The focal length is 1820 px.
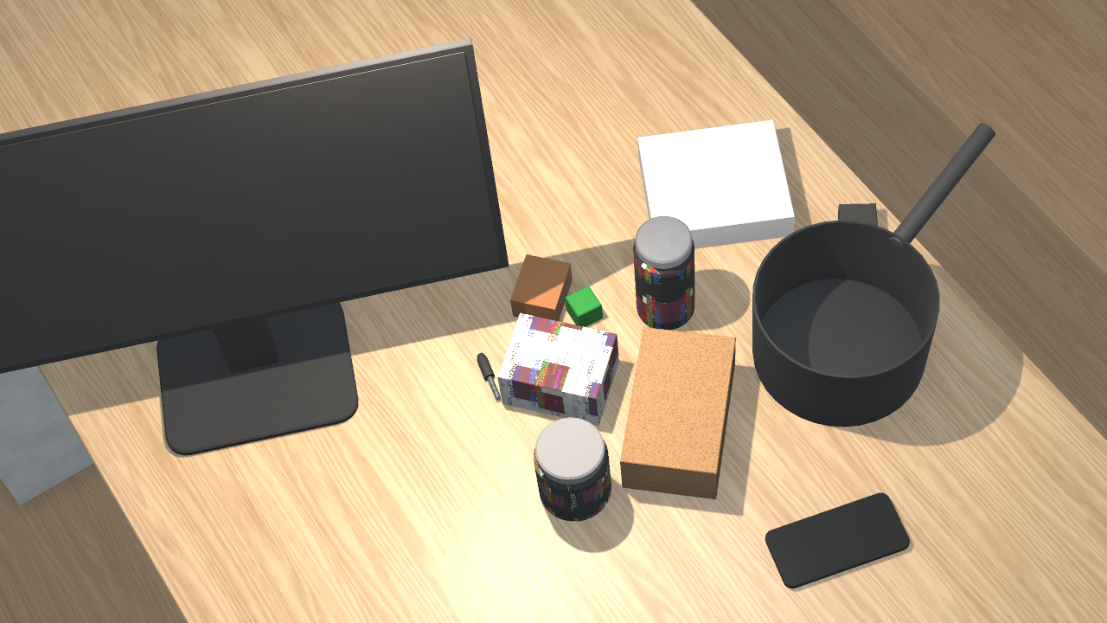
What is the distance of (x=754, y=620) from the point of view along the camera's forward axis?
1.900 meters

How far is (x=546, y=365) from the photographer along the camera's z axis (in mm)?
2005

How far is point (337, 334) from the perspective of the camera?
2.107 m

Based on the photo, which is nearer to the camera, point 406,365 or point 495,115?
point 406,365

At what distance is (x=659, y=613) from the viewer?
1912 mm

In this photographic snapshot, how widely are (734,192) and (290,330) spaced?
54.2 cm

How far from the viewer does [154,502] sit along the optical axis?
202.1 cm

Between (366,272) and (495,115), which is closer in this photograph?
(366,272)

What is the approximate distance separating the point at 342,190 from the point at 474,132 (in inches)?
5.87

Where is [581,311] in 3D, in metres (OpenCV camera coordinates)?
(0.032, 0.000, 2.076)

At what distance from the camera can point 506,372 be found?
2004 millimetres

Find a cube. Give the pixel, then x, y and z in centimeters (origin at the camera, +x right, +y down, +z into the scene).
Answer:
(584, 307), at (3.5, -0.4, 207.8)

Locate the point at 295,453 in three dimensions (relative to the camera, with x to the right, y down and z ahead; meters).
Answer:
(-0.289, 0.159, 2.040)

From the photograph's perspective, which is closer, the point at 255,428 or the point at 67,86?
the point at 255,428

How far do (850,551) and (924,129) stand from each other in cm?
157.7

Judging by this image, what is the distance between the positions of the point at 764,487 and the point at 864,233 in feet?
0.998

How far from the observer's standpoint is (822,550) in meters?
1.927

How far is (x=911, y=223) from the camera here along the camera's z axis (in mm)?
2003
